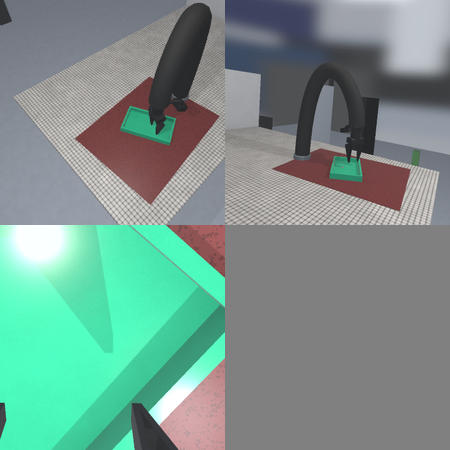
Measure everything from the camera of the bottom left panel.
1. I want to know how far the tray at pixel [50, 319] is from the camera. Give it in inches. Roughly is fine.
about 6in
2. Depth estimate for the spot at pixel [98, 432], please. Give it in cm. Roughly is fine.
about 18cm
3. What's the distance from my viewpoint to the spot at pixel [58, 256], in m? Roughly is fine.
about 0.15m
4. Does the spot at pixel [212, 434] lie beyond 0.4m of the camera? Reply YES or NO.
NO
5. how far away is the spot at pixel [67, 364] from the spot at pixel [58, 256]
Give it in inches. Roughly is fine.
about 2in
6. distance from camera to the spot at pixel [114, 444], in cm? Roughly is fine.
about 16cm
